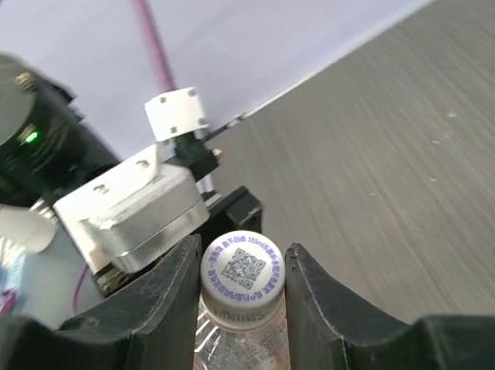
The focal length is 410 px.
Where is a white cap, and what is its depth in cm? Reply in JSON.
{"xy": [243, 261], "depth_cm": 13.7}
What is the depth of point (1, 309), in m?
0.76
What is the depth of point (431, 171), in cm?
49.6
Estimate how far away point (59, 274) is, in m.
0.76
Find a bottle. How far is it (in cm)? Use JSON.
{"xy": [241, 364], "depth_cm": 15.8}
